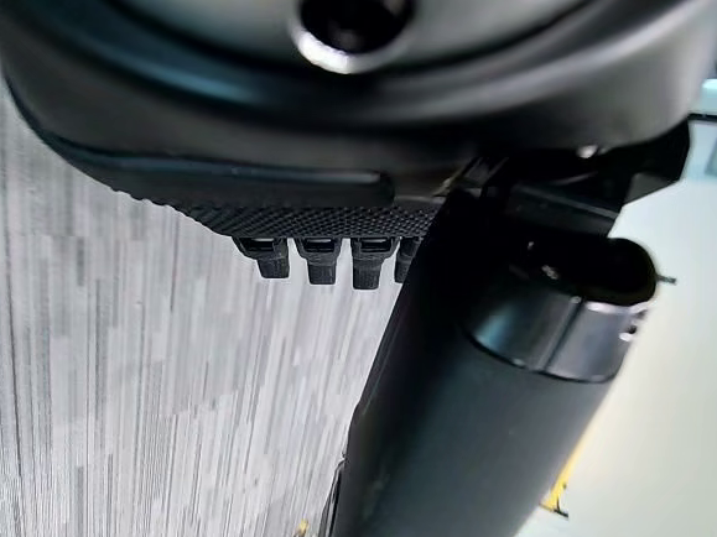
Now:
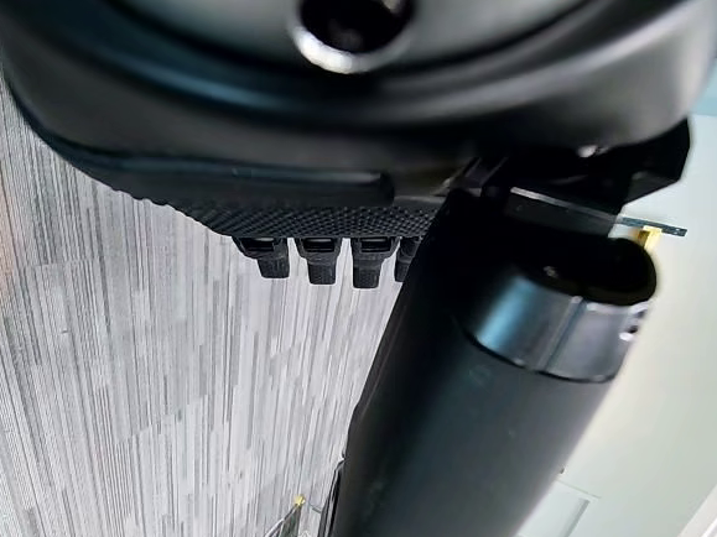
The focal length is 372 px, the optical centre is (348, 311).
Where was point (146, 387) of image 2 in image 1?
[191, 371]
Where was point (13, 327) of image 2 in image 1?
[102, 290]
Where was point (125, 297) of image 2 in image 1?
[188, 282]
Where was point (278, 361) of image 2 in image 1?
[299, 371]
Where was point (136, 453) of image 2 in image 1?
[173, 434]
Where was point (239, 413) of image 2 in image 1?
[261, 416]
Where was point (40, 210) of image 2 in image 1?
hidden
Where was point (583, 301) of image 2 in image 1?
on the gripper
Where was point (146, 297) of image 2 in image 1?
[203, 286]
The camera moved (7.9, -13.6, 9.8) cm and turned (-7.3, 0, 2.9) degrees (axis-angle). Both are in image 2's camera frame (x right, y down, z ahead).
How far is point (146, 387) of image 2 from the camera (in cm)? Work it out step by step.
Match in image 1: (191, 371)
Lens distortion: small
With the camera's turn undone = (191, 371) rotated by (7.3, 0, -2.9) degrees = (195, 331)
Disparity in y = 331 − 387 = -56 px
Pixels from centre = 331 − 311 = 20 px
Depth = (focal length × move down − pixels from centre × move ahead) ÷ disparity = (372 × (-13.6) − 20 × 9.8) ÷ (-56) = (-5059.2 − 196) ÷ (-56) = -5255.2 ÷ (-56) = 93.8 cm
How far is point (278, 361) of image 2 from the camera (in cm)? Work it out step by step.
Match in image 1: (299, 371)
Lens distortion: small
With the camera's turn undone = (299, 371) rotated by (7.3, 0, -2.9) degrees = (301, 325)
Disparity in y = 325 − 361 = -36 px
Pixels from centre = 325 − 311 = 14 px
Depth = (focal length × move down − pixels from centre × move ahead) ÷ disparity = (372 × (-13.6) − 14 × 9.8) ÷ (-36) = (-5059.2 − 137.2) ÷ (-36) = -5196.4 ÷ (-36) = 144.3 cm
